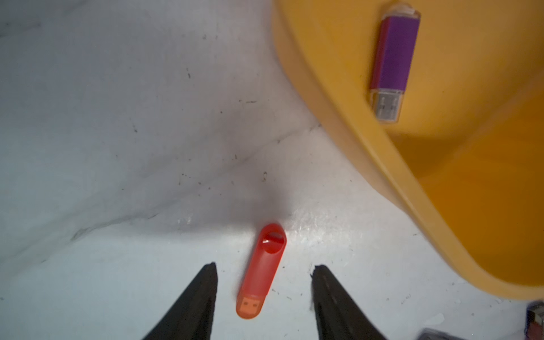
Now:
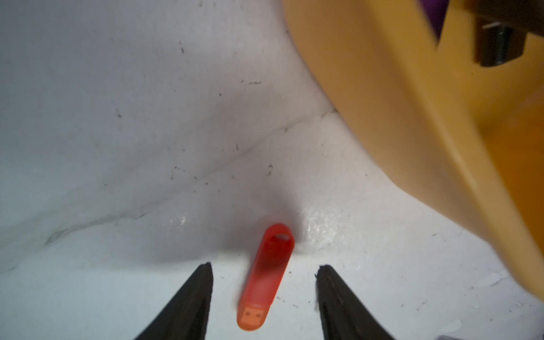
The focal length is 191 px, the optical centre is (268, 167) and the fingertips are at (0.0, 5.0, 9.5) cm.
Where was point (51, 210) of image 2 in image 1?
[77, 211]
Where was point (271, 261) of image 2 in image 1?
[266, 257]
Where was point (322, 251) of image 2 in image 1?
[312, 248]
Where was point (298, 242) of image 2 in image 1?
[290, 240]
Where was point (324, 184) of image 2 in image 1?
[313, 188]
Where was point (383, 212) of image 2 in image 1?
[367, 214]
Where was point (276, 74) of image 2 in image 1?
[270, 94]
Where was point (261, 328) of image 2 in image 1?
[257, 317]
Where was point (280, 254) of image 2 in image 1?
[274, 251]
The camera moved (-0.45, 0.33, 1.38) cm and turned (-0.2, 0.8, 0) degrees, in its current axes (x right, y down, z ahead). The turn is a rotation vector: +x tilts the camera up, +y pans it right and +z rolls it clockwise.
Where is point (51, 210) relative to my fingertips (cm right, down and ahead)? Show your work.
In image 1: (77, 211)
Lens distortion: small
Corrected for the turn = (77, 211) rotated by (0.2, -0.8, 0) degrees = (72, 211)
Parallax in x = 72 − 51 = 21 px
Pixels from centre = 72 − 268 = -196 px
Depth = (focal length × move right − pixels from centre × move ahead) ÷ parallax = (191 × (-0.45) − (-196) × 1.38) ÷ 21 = (-85.95 − (-270.48)) ÷ 21 = 184.53 ÷ 21 = 8.8 cm
Right of the camera = (x − centre x) × depth ÷ focal length = (51 − 268) × 8.8 ÷ 191 = -10.0 cm
Down from the camera = (y − centre y) × depth ÷ focal length = (210 − 167) × 8.8 ÷ 191 = 2.0 cm
Offset = (right, down, depth) − fingertips = (-10.0, 2.0, 8.8) − (0.0, 5.0, 9.5) = (-10.0, -3.0, -0.7) cm
Between the fingers? no
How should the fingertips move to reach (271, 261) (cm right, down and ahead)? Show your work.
In image 1: (266, 257)
Lens distortion: small
Corrected for the turn = (266, 257) rotated by (0.2, -0.8, 0) degrees = (263, 256)
Parallax in x = 263 − 271 = -8 px, too small to triangulate
Depth ≈ 10.3 cm
Right of the camera ≈ 0.2 cm
Down from the camera ≈ 4.8 cm
Offset = (right, down, depth) − fingertips = (0.2, 4.8, 10.3) − (0.0, 5.0, 9.5) = (0.2, -0.2, 0.8) cm
Between the fingers? maybe
